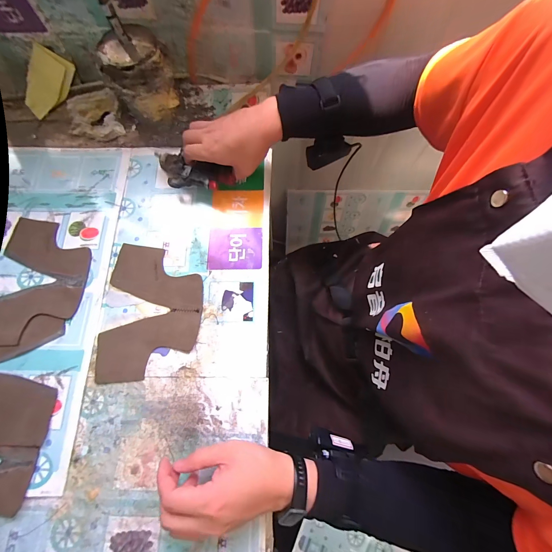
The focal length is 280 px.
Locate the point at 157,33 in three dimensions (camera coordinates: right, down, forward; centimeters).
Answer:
(-20.4, -41.5, 47.3)

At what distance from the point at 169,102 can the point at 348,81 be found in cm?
29.6

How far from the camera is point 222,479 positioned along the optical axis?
28.8 centimetres

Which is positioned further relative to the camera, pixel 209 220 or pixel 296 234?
pixel 296 234

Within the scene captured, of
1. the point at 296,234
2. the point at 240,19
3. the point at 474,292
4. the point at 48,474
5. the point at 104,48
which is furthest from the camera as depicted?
the point at 296,234

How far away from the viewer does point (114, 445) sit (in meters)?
0.37

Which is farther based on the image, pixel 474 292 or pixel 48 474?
pixel 48 474

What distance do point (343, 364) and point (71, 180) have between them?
0.58 metres

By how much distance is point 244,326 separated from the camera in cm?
40.5

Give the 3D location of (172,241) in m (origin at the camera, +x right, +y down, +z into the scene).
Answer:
(-0.169, -0.057, 0.451)

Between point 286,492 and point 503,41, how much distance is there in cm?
46.2

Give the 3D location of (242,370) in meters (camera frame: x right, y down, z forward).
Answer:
(-0.048, 0.133, 0.389)

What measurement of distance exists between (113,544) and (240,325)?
304 mm

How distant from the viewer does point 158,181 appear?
48.0 centimetres

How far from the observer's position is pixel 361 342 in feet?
1.38

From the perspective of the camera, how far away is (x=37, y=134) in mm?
520

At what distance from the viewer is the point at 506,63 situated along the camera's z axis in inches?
8.33

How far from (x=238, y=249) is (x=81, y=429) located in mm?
329

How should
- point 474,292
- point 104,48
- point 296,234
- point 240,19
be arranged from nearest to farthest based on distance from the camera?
point 474,292
point 104,48
point 240,19
point 296,234

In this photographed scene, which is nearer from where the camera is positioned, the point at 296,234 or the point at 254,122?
the point at 254,122

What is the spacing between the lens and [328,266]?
617mm

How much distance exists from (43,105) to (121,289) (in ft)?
1.32

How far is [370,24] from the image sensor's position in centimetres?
45.6
